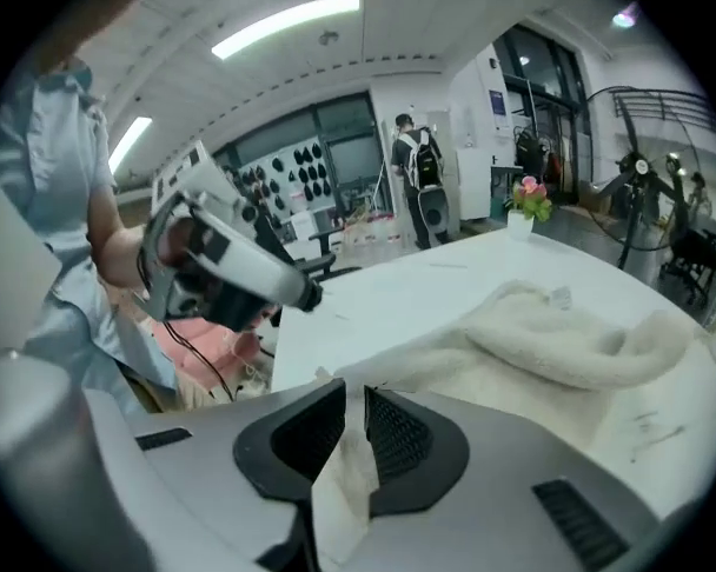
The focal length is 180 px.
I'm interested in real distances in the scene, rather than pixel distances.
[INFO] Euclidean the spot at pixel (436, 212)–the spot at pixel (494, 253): 154.2 centimeters
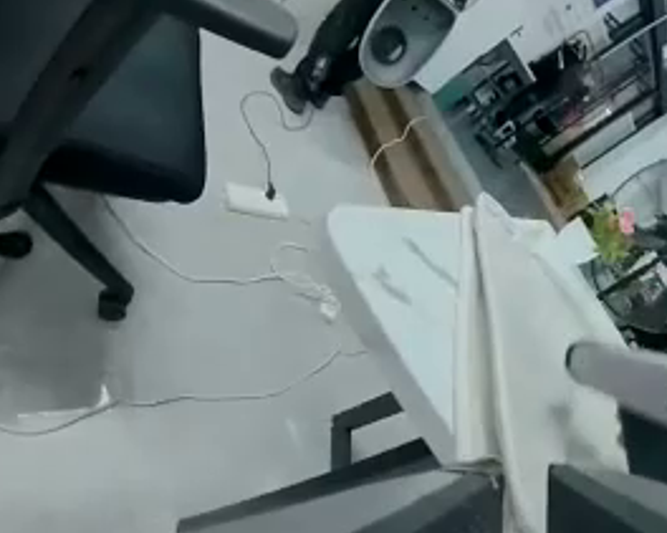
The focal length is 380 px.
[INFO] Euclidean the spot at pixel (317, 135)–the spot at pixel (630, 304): 165.1 centimeters
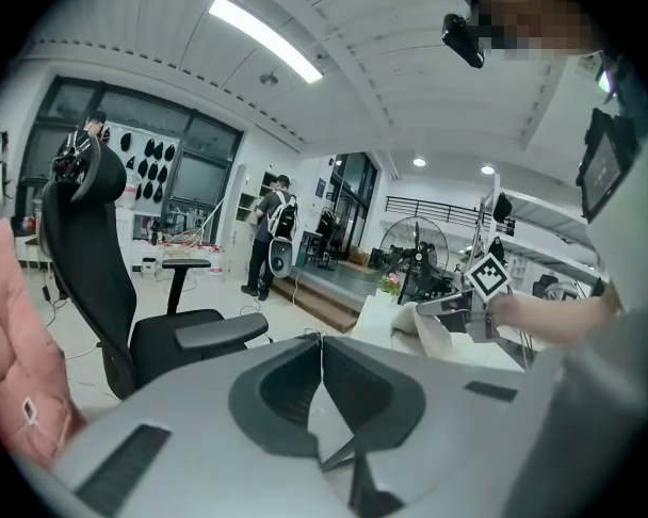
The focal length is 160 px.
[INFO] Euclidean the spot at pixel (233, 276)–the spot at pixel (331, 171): 358.8 centimeters
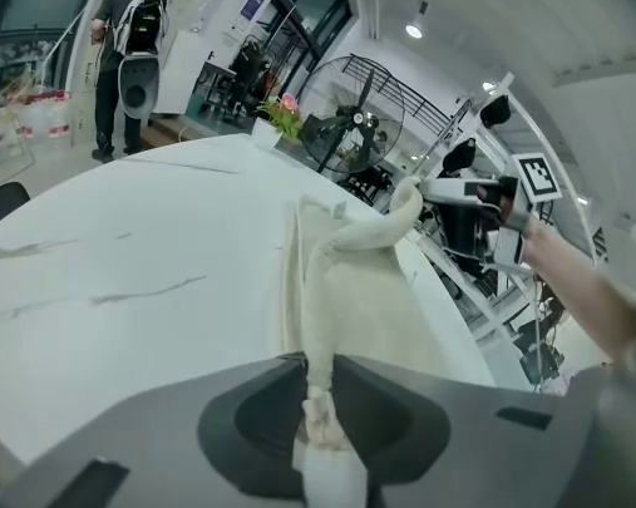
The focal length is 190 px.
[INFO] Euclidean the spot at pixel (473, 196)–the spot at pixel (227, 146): 44.8 centimeters
